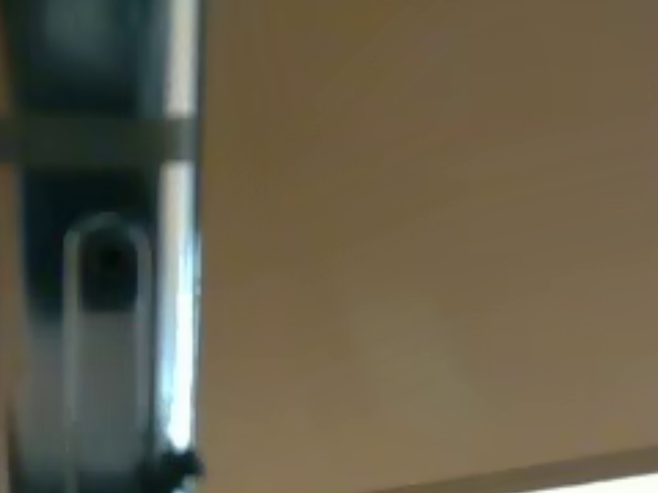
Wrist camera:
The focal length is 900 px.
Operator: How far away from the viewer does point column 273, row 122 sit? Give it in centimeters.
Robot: 98.3 centimeters
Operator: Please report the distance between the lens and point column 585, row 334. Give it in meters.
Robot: 1.035 meters
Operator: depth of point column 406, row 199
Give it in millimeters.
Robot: 1002 millimeters
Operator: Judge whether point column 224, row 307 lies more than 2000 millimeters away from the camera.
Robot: No
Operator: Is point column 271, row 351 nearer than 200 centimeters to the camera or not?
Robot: Yes
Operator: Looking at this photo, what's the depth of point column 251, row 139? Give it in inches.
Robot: 38.7 inches
